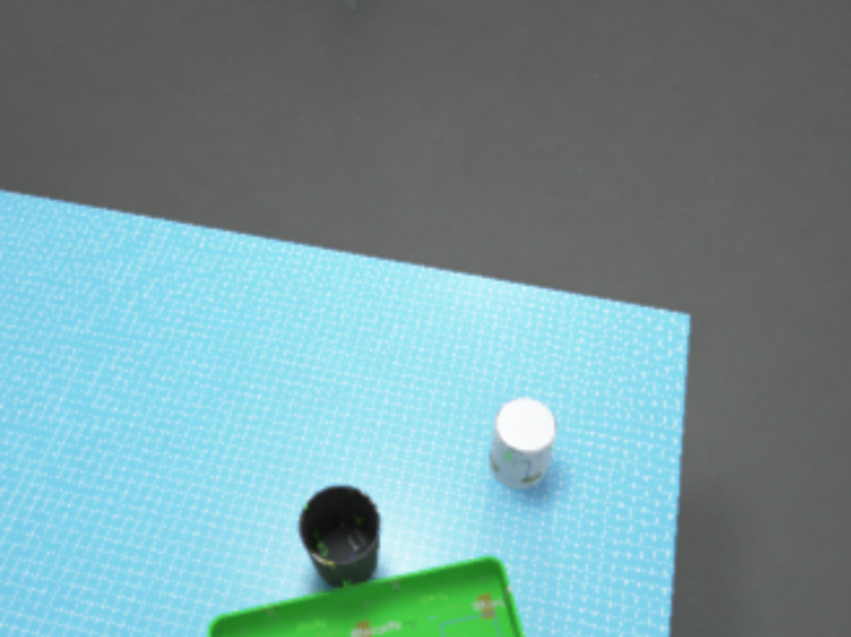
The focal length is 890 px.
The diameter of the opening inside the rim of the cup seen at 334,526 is 0.086 m.
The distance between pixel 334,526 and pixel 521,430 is 0.254 m.
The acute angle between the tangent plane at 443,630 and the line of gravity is 90°.
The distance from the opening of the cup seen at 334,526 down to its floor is 0.108 m.
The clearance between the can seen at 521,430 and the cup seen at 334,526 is 0.162 m.
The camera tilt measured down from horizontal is 57°.
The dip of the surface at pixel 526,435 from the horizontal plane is 1°.
